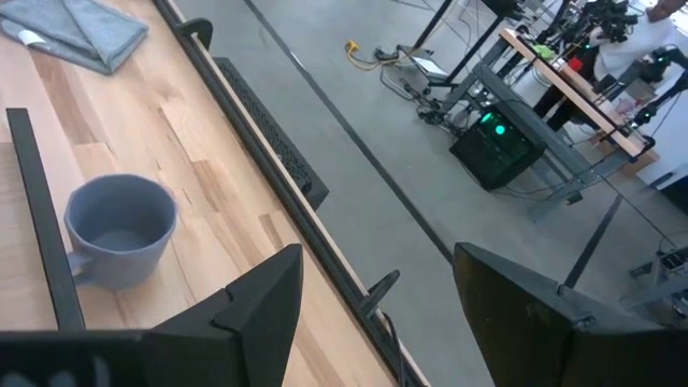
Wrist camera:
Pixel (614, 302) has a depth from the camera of 8.3 ft.
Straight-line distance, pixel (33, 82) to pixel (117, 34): 0.5 ft.
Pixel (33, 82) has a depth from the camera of 1.5 ft.
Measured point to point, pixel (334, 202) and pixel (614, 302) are 7.5 ft apart.
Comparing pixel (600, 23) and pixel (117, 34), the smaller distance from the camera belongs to pixel (117, 34).
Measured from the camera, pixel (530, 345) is 0.2 ft away.
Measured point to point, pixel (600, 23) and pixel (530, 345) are 10.3 ft apart.
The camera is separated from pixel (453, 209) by 7.4 ft.
